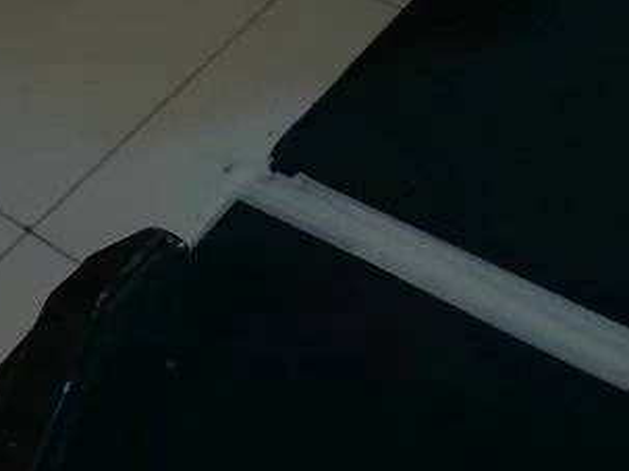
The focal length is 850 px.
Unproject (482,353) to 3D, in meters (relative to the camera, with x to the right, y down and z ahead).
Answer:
(0.171, 0.118, 0.871)

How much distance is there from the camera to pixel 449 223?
95.0cm

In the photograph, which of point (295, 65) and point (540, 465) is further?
point (295, 65)

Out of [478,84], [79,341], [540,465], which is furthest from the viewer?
[478,84]

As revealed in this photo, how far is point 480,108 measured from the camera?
103.7 centimetres

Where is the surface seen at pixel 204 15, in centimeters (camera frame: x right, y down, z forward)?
(-15.3, -30.9, 118.6)

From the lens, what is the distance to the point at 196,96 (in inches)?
43.16

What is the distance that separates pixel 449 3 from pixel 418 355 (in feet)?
1.734

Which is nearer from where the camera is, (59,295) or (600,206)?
(59,295)

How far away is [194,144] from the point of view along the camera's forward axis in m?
1.053

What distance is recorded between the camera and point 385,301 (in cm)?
90.9

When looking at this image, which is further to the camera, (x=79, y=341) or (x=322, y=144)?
(x=322, y=144)

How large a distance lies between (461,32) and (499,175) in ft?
0.809

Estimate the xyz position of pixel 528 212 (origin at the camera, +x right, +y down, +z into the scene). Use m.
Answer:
(0.240, -0.026, 0.948)

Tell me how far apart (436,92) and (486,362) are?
1.192 ft

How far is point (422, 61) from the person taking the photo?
1.093 metres

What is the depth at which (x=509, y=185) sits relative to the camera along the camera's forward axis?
970 mm

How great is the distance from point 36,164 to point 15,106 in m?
0.110

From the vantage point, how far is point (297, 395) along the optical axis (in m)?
0.865

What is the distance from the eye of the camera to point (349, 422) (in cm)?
84.7

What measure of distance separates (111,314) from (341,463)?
77.0 centimetres

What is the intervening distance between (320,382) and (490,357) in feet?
0.564

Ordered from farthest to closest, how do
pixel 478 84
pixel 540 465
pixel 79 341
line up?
1. pixel 478 84
2. pixel 540 465
3. pixel 79 341
